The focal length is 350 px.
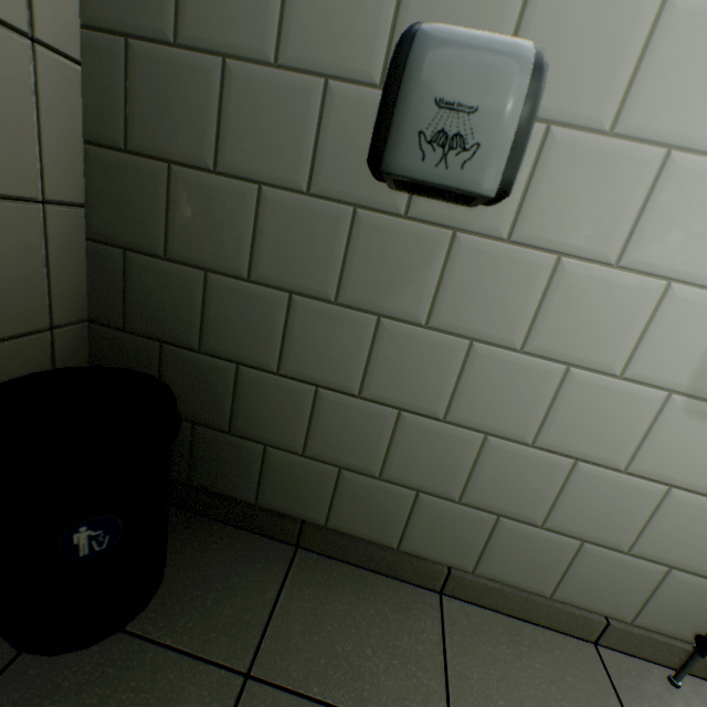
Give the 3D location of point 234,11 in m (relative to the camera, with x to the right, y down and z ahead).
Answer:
(-0.27, -0.77, 0.79)

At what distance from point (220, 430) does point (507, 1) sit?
1.29 meters

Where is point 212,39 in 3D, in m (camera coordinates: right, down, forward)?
(-0.33, -0.73, 0.82)

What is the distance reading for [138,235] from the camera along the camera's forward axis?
99cm

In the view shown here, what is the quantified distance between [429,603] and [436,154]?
1.26 meters

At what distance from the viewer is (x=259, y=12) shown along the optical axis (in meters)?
0.79

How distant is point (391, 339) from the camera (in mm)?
960

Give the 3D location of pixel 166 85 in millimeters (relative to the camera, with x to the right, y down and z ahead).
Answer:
(-457, -654, 863)

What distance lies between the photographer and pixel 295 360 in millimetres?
1026

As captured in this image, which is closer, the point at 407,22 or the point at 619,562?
the point at 407,22

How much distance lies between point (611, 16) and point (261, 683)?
5.35 ft

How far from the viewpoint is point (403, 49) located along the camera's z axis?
2.05 feet

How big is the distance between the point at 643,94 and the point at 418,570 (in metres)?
1.37

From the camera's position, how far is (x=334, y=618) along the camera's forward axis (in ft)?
3.36

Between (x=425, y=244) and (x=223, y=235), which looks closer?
(x=425, y=244)

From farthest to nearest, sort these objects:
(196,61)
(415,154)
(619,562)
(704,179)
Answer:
(619,562)
(196,61)
(704,179)
(415,154)

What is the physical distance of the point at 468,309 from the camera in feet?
2.96

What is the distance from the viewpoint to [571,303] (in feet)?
2.82

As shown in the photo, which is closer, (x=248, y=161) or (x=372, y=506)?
(x=248, y=161)

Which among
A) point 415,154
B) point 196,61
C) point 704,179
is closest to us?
point 415,154

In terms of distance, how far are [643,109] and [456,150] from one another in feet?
1.52

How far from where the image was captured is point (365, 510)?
1.15 meters

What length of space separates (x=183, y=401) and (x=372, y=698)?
37.4 inches
